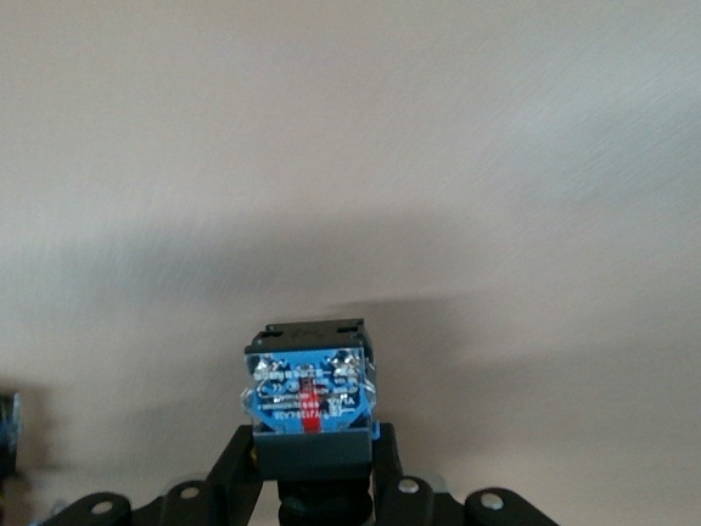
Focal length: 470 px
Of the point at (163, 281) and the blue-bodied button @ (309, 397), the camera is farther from the point at (163, 281).
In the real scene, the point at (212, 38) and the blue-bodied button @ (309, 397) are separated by 13.2 cm, point to point.
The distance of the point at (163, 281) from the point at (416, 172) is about 10.7 cm.
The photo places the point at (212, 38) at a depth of 17.2 cm.
